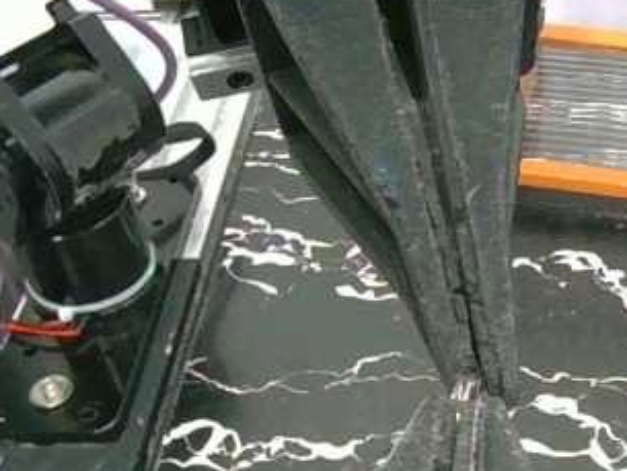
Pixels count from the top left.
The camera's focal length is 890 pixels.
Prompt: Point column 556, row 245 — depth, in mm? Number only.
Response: 504

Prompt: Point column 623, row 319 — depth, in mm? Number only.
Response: 452

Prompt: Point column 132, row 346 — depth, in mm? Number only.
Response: 476

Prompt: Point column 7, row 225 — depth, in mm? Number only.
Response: 435

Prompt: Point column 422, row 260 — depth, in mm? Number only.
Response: 156

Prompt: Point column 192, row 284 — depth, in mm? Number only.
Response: 507

